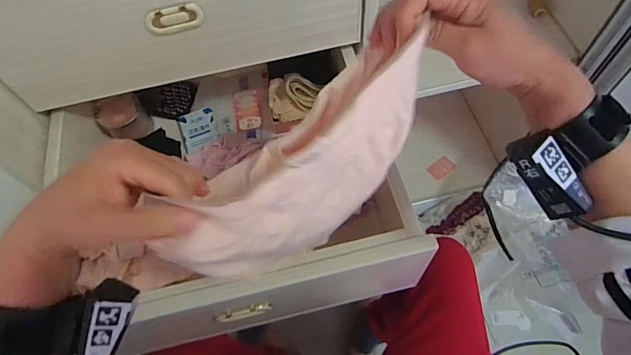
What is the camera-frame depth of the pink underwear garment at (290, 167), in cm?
28.7
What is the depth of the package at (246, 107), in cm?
77.0
